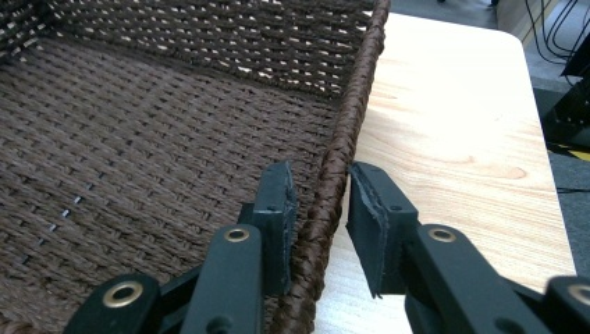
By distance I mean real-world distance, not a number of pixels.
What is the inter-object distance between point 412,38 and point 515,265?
28.9 centimetres

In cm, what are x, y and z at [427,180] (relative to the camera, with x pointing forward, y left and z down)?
(24.7, -11.0, 1.0)

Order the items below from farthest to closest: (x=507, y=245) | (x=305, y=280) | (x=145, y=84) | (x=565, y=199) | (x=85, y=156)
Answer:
(x=565, y=199) > (x=145, y=84) > (x=85, y=156) > (x=507, y=245) > (x=305, y=280)

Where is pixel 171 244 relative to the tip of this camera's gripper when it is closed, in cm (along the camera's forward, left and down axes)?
(9.7, 9.4, 4.5)

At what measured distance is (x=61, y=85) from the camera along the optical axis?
305 mm

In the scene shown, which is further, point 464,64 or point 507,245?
point 464,64

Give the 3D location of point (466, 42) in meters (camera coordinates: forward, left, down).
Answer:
(0.376, -0.218, -0.157)

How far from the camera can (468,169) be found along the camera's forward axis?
9.99 inches

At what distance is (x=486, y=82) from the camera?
1.072 ft

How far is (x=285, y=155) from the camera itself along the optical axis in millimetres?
257

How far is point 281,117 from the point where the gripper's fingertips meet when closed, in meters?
0.182

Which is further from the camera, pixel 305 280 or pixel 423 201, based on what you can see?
pixel 423 201

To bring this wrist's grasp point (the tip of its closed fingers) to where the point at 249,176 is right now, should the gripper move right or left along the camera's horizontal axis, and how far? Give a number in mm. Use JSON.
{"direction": "left", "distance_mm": 44}

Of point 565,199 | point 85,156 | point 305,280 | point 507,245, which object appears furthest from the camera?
point 565,199

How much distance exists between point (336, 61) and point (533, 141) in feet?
0.642

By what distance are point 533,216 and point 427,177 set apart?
3.16 inches

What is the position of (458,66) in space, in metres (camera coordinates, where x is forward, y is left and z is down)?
(0.345, -0.190, -0.117)

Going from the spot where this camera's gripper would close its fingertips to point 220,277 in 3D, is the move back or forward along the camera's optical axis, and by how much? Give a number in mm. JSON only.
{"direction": "back", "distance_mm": 53}

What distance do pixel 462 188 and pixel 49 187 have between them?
33.0 cm

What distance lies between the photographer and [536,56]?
136.3 cm

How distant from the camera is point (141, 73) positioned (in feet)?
1.051

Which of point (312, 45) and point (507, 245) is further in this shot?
point (312, 45)

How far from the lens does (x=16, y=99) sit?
0.931 feet

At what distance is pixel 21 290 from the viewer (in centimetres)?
18.8

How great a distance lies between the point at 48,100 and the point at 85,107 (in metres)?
0.037

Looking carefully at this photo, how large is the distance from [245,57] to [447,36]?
0.266m

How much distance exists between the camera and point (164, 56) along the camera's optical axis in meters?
0.333
